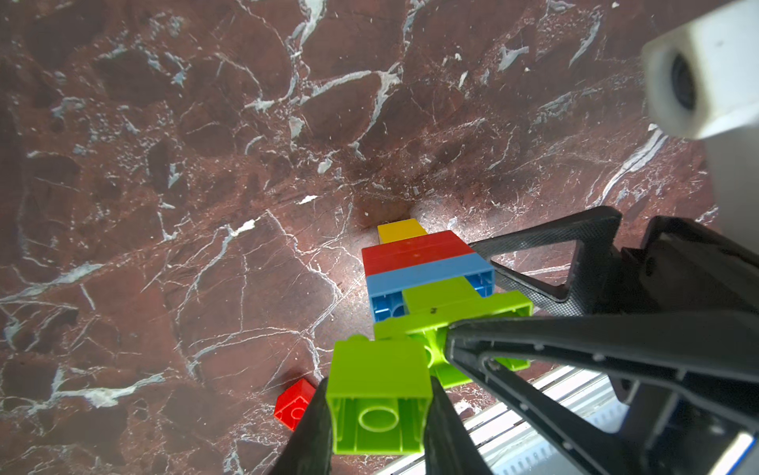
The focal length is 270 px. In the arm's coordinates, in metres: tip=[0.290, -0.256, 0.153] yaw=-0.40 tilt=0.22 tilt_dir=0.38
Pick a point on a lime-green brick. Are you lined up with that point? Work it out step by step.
Lime-green brick: pixel (378, 371)
Going straight down, the gripper lands at: (379, 387)
Offset right in the image ≈ -0.002 m
Offset up in the image ≈ 0.014 m
Image right, in the arm's axes = (cos(yaw), sin(yaw)) = (cos(-0.40), sin(-0.40)) = (0.921, -0.389)
Image up, in the arm's axes = (-sin(yaw), cos(yaw)) = (0.389, 0.921)
Move = offset right × image right + offset up × image up = -0.002 × (0.921, -0.389) + 0.014 × (0.389, 0.921) = (0.004, 0.014) m
New position = tip + move = (0.290, -0.256) + (0.004, 0.014) = (0.294, -0.242) m
Distance to move = √(0.004² + 0.014²) = 0.015 m
Lined up (within 0.02 m)? 0.015 < 0.02, so yes
